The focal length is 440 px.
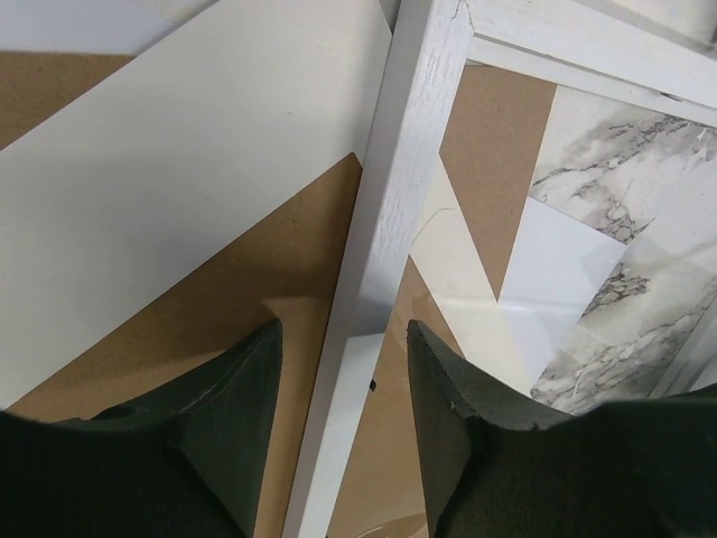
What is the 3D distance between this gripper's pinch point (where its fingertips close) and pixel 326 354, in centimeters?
1.7

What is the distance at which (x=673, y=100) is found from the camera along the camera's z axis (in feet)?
0.613

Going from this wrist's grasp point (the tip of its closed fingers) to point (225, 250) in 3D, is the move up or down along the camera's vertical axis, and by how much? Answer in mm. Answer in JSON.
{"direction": "up", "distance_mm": 26}

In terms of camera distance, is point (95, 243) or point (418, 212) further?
point (418, 212)

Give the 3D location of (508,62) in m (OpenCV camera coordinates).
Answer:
(0.047, -0.068, 0.140)

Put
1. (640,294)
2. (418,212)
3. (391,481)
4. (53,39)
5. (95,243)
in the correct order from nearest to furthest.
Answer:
(53,39), (95,243), (418,212), (391,481), (640,294)

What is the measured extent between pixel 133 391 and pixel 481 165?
5.45 inches

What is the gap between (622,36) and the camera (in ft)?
0.466

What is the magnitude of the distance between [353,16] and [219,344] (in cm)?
10.5

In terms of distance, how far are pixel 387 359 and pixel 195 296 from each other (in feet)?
0.278

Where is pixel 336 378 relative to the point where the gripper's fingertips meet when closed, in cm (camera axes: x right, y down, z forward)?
(-0.2, 1.8, 0.6)

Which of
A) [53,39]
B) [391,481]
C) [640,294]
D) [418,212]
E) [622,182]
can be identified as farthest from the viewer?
[640,294]

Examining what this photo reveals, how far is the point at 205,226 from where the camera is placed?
122 millimetres

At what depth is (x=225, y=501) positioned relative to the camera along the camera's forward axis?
0.087 meters

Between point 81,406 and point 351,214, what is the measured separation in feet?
0.333

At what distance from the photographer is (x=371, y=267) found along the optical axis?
0.447 ft

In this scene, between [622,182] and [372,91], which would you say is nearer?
[372,91]

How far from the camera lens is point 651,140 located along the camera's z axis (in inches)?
7.65

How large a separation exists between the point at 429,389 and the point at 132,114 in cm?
9.2

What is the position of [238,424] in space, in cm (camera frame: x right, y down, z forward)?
(-2.7, 3.3, 9.6)

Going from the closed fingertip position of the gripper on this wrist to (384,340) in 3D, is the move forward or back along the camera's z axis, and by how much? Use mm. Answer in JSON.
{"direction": "forward", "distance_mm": 28}

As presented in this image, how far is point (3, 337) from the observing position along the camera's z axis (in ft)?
0.371

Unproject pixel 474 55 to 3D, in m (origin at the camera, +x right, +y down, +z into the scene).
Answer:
(0.034, -0.067, 0.133)

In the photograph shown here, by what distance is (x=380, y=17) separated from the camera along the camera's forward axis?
11.5 centimetres

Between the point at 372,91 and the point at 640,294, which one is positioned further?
the point at 640,294

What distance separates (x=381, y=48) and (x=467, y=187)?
0.194ft

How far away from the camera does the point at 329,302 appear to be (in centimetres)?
15.5
